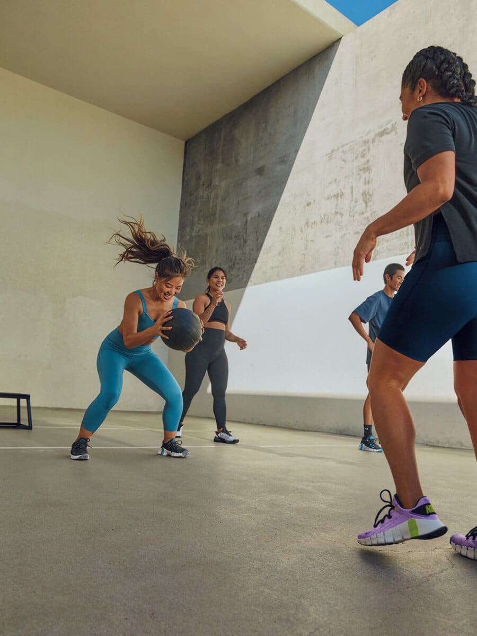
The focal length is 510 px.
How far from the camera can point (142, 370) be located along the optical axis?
3.23m

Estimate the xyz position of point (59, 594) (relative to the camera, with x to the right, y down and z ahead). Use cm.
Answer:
(-36, 56, 104)

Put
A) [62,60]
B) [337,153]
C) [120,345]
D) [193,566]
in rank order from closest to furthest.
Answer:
[193,566] → [120,345] → [337,153] → [62,60]

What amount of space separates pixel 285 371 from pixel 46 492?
598cm

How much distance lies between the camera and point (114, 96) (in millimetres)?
10211

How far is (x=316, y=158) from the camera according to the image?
8.05 m

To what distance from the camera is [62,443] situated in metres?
3.77

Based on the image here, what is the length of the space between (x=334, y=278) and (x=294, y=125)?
3062 millimetres

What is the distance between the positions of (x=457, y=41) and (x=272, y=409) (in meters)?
5.49

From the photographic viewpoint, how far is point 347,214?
7328 millimetres

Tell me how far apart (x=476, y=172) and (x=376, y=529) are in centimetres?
108

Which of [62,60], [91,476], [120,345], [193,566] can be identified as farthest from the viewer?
[62,60]

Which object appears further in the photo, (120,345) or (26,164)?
(26,164)

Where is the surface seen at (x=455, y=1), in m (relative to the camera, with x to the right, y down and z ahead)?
(2.69, -3.91, 6.34)

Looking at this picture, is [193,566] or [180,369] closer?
[193,566]

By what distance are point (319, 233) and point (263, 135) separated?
2.78 meters

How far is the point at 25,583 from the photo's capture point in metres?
1.09

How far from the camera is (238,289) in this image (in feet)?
29.9

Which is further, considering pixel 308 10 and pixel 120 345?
pixel 308 10

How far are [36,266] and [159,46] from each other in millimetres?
4421

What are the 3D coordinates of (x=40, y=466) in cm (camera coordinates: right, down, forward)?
(-102, 76, 262)

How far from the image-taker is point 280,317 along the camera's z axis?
26.4 ft

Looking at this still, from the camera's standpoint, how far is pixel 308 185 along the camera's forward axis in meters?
8.10
